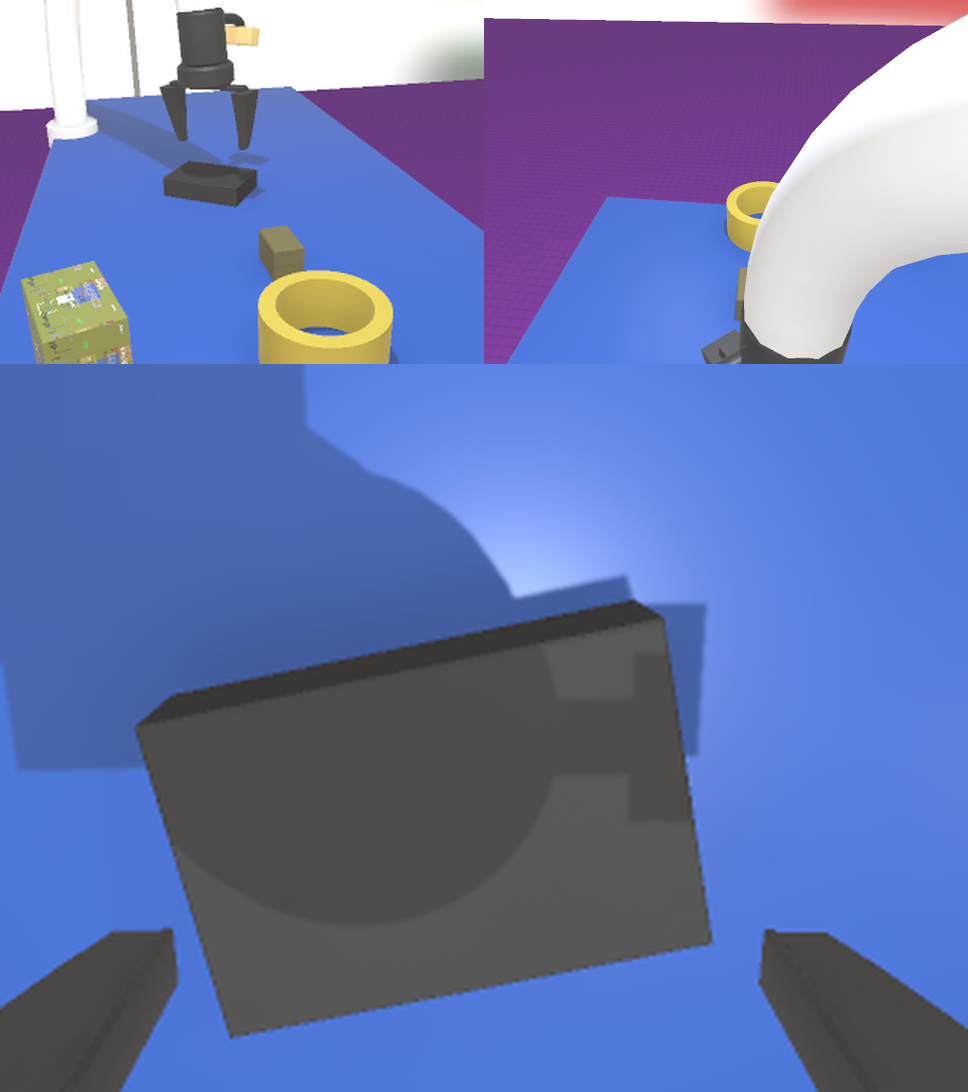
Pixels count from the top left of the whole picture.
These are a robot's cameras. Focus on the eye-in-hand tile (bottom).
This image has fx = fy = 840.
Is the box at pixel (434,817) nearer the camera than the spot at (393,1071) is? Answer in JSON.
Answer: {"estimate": true}
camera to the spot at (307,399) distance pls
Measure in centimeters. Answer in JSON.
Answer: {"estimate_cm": 16.9}
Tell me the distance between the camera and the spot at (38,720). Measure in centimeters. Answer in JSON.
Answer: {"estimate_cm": 18.6}
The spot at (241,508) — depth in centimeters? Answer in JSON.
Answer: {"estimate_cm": 17.5}
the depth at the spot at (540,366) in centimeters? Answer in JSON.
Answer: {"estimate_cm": 17.0}
